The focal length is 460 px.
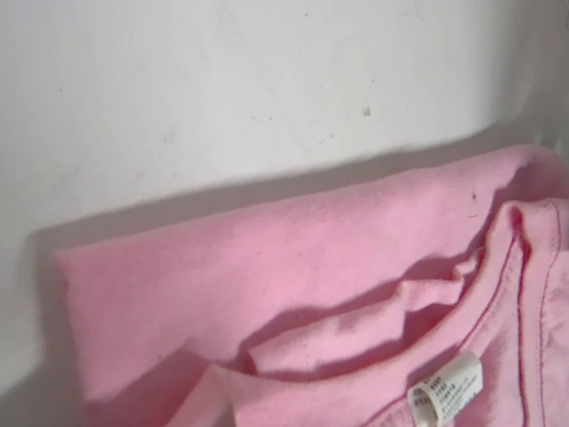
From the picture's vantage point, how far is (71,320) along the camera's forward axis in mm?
89

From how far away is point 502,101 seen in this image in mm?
225

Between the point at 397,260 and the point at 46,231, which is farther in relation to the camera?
the point at 397,260

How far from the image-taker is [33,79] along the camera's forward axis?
8.3 cm

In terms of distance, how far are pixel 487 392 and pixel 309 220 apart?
11.1 cm

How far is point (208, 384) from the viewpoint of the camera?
11.0cm

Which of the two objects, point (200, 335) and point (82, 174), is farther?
point (200, 335)

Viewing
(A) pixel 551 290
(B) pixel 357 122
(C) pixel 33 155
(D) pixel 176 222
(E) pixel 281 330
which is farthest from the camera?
(A) pixel 551 290

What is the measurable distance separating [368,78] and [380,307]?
0.069 metres

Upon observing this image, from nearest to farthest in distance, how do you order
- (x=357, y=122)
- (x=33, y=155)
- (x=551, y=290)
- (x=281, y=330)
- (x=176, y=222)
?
(x=33, y=155), (x=176, y=222), (x=281, y=330), (x=357, y=122), (x=551, y=290)

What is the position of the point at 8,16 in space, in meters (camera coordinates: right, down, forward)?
(-0.052, -0.035, 0.080)

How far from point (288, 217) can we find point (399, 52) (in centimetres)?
7.8

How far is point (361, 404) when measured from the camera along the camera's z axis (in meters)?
0.143

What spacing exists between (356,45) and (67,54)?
96 millimetres

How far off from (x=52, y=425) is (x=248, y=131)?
7.8 centimetres

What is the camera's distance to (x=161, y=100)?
103 millimetres

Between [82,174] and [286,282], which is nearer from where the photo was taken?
[82,174]

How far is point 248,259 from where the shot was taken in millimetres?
121

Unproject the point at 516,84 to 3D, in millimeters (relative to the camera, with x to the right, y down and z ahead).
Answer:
(106, -57, 237)

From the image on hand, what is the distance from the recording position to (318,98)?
0.461 ft

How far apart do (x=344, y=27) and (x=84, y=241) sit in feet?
0.341

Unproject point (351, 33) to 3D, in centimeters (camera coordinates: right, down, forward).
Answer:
(2.0, -5.4, 15.3)

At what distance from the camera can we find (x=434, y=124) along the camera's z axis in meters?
0.184
